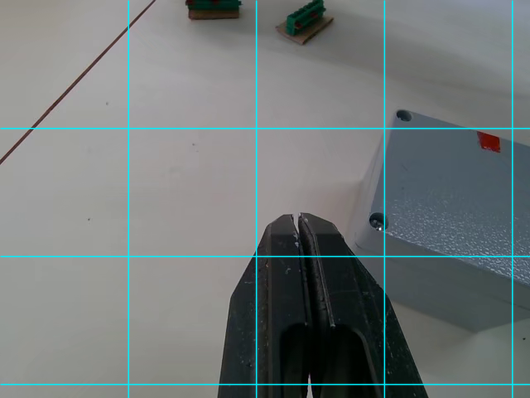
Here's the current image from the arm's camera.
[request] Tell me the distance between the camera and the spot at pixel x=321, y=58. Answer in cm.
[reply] 25.8cm
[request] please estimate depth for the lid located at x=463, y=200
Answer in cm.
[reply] 12.5cm
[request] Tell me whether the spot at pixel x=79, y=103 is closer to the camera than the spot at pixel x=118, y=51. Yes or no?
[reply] yes
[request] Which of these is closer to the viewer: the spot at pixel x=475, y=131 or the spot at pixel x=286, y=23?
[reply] the spot at pixel x=475, y=131
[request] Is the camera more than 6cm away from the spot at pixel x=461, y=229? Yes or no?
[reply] yes
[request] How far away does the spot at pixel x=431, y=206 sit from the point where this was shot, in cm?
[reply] 12.3cm
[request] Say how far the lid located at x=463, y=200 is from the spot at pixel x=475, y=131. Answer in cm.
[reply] 4.2cm
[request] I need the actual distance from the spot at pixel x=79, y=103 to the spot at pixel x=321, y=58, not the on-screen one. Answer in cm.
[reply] 18.2cm
